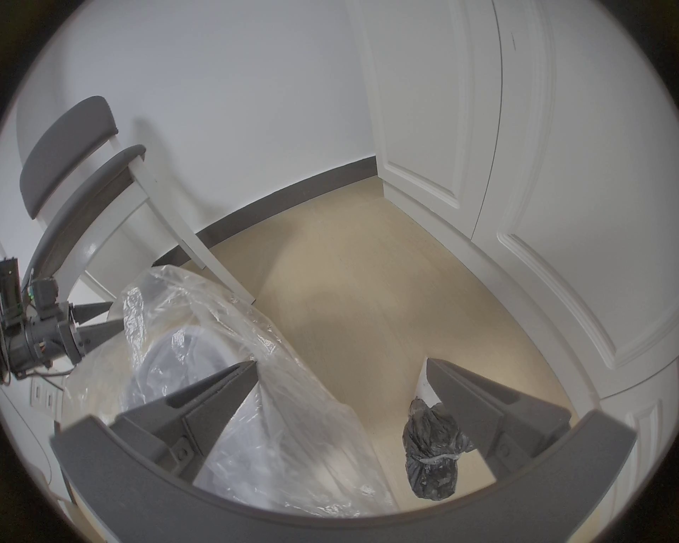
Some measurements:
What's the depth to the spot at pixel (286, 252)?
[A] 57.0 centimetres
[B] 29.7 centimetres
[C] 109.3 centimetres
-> A
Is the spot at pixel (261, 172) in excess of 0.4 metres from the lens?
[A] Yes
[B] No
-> A
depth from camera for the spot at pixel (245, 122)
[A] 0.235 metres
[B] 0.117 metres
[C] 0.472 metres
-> C
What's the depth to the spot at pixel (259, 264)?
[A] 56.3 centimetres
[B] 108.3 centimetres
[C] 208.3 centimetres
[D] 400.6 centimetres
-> A
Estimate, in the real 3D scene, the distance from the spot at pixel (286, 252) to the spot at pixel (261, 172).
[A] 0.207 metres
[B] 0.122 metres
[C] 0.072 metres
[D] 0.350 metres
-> D
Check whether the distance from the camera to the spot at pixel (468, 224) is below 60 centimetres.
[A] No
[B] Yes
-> B
